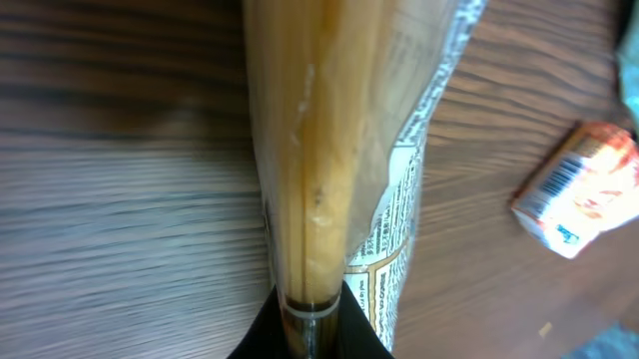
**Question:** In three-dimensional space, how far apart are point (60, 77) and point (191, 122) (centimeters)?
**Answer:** 3.3cm.

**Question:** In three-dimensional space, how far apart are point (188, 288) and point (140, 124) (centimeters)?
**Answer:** 6.8cm.

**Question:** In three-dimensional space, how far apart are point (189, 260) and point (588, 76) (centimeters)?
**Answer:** 23.7cm.

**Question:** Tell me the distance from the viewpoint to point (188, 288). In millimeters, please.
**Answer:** 127mm.

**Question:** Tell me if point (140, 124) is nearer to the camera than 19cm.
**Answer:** Yep.

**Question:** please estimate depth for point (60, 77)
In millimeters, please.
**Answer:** 81mm.

